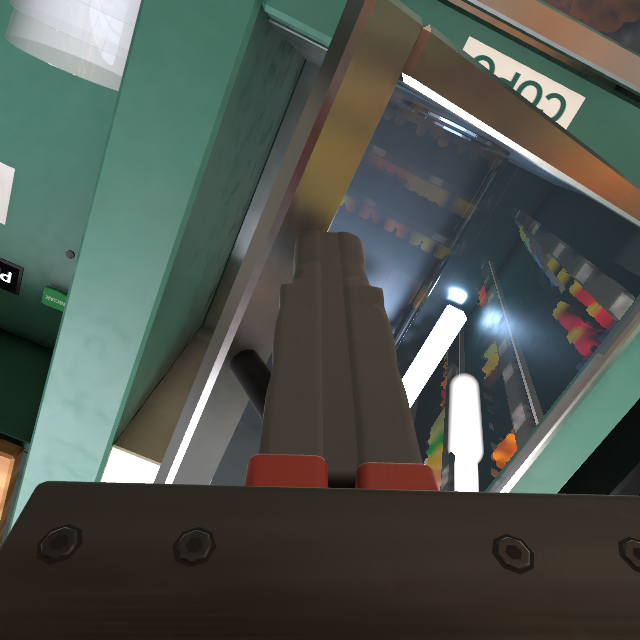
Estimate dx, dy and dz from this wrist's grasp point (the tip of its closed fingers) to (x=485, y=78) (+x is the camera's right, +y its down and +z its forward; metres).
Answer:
(0.054, -0.061, 0.001)

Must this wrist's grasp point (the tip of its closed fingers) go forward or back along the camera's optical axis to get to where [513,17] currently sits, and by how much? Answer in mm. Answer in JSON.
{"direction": "forward", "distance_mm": 172}

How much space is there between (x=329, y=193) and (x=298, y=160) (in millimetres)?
16

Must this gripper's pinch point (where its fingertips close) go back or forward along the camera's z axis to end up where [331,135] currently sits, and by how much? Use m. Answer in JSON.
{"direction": "back", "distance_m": 0.018}

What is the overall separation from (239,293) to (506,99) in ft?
0.40

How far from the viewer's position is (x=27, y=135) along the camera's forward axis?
59.5 centimetres

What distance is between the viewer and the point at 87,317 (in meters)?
0.47

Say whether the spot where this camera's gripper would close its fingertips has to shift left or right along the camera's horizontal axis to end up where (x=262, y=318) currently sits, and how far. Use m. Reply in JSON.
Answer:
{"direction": "left", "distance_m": 0.024}

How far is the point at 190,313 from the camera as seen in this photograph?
2.204ft

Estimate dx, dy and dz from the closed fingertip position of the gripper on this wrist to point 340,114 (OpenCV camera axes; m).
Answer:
(0.004, -0.039, -0.021)

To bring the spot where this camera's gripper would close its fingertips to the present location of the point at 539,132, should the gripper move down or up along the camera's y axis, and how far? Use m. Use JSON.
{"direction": "up", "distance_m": 0.054}

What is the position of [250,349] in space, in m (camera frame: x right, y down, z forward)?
(-0.026, 0.011, 0.183)

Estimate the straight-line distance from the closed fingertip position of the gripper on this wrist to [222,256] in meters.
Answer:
0.59

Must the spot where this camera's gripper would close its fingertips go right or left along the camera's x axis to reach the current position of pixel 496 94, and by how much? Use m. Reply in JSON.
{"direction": "right", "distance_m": 0.061}

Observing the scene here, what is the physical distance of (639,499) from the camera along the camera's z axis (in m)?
0.06

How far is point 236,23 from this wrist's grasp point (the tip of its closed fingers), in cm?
28.9

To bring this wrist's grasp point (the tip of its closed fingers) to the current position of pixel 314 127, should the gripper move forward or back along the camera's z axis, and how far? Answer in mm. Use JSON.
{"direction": "back", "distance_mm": 21}

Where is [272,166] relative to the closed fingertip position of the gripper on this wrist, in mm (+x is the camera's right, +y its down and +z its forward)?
(-73, -207, 558)

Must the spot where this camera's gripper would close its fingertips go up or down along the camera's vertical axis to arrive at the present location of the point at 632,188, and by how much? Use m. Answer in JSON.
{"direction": "up", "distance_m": 0.050}

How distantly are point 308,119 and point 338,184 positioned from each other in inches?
0.90
